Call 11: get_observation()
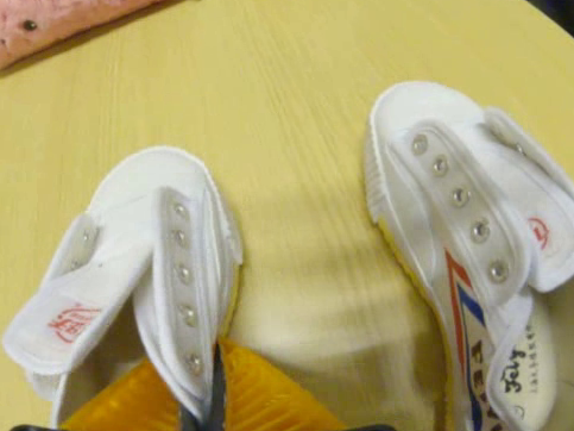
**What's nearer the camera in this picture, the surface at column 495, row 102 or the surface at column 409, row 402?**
surface at column 409, row 402

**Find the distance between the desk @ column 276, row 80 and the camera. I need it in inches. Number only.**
10.5

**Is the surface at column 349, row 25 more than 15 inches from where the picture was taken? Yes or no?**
No.

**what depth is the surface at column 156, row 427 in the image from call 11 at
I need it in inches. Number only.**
3.3

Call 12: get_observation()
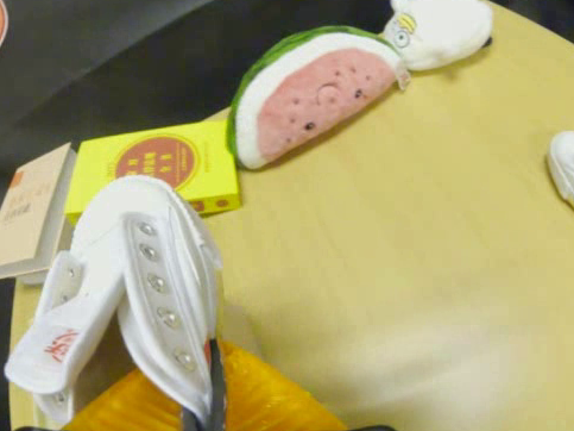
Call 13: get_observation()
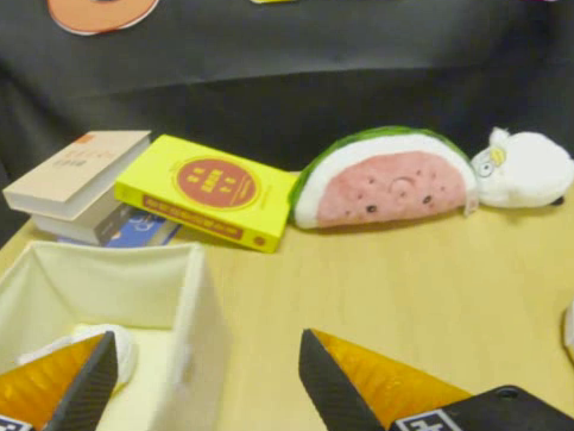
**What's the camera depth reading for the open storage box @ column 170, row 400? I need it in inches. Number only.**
8.5

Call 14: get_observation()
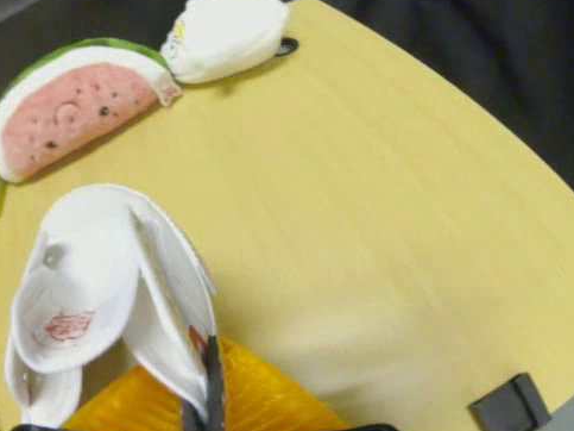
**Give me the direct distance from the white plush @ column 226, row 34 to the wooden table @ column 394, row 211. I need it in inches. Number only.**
13.1

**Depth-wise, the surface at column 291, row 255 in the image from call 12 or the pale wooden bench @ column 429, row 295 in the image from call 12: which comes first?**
pale wooden bench @ column 429, row 295 in the image from call 12

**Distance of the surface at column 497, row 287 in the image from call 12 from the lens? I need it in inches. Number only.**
14.3

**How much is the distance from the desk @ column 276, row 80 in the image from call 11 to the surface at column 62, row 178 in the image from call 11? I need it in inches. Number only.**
7.0

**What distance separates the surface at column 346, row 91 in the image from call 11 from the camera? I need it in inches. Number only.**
10.0

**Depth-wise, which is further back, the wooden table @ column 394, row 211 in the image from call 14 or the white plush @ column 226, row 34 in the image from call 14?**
white plush

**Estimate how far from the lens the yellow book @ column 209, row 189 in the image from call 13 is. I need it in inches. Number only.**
22.1

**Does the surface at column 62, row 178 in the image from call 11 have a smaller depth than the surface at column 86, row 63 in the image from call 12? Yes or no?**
Yes.

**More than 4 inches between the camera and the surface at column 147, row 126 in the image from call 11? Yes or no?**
Yes.

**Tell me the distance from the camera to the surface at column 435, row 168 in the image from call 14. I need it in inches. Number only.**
15.2

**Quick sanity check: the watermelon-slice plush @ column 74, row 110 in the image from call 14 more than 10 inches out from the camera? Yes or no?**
Yes.

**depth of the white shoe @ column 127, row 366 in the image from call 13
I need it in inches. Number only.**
14.6

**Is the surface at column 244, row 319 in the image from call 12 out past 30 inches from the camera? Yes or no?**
No.

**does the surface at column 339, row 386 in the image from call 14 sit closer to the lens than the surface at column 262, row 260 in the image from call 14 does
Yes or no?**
Yes.

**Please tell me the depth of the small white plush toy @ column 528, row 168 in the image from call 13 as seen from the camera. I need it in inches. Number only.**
21.0

